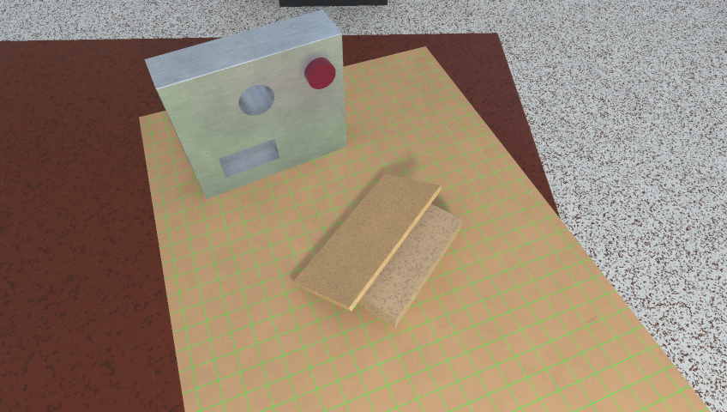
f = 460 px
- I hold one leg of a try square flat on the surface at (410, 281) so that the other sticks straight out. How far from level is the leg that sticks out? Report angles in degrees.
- 90 degrees
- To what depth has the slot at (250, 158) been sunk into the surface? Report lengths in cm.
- 2.0 centimeters
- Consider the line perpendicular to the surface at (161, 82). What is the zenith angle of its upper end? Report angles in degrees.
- 2 degrees
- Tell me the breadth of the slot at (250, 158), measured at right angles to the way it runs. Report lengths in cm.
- 3.1 centimeters
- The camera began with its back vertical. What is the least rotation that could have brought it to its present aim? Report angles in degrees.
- 54 degrees
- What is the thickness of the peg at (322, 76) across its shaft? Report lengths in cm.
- 2.9 centimeters
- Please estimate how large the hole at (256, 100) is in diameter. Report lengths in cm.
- 3.6 centimeters
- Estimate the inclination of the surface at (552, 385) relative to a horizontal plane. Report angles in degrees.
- 0 degrees
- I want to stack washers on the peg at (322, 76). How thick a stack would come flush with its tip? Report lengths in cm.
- 0.9 centimeters
